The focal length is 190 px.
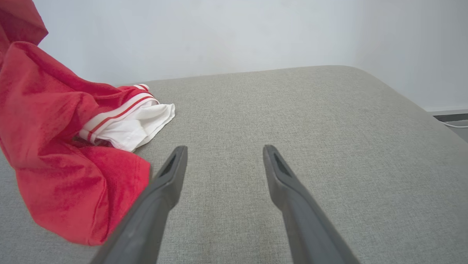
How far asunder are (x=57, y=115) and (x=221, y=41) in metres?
0.487

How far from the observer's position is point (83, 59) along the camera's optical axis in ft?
1.890

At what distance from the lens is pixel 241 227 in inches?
7.36

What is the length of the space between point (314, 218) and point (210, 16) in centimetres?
58.7

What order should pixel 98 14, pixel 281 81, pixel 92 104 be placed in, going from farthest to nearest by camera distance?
1. pixel 98 14
2. pixel 281 81
3. pixel 92 104

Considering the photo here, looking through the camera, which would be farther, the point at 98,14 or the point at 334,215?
the point at 98,14

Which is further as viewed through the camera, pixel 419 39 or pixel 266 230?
pixel 419 39

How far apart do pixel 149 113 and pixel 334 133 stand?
0.869 feet

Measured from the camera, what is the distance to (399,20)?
546mm

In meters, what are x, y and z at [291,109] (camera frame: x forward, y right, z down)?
(0.311, 0.093, -0.036)

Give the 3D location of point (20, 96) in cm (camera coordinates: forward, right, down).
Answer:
(16.6, -20.1, -3.3)

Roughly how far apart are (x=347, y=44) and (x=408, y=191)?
0.534m

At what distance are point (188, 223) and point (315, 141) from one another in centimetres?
18.6

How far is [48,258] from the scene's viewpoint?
0.563 feet

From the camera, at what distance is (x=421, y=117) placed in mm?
300

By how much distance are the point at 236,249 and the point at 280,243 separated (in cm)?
4.1

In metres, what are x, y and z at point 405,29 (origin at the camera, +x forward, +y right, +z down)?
(0.562, 0.527, -0.315)

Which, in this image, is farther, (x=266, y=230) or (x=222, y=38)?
(x=222, y=38)

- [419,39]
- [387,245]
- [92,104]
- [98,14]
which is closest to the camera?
[387,245]

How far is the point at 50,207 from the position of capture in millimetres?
176

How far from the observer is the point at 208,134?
0.888 feet

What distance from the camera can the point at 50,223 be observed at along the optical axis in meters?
0.170

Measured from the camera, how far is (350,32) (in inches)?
22.20
